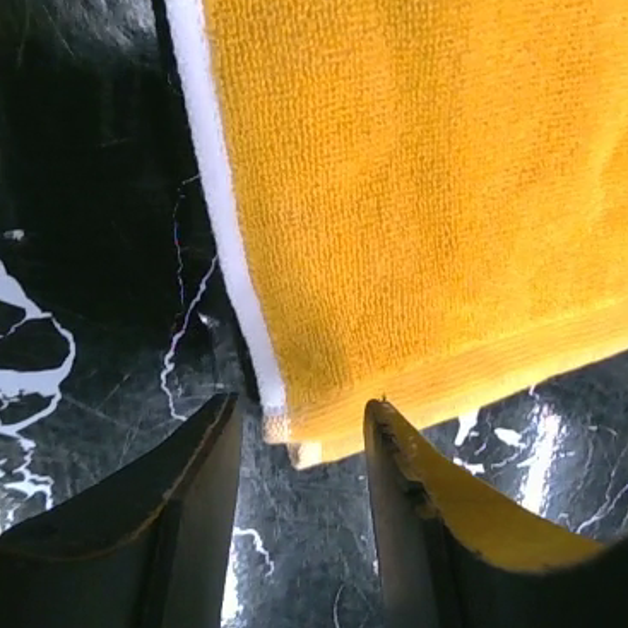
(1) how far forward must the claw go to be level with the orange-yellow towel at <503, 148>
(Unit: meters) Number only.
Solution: 0.045
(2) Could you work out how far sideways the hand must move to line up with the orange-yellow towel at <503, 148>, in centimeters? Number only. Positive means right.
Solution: 4.4
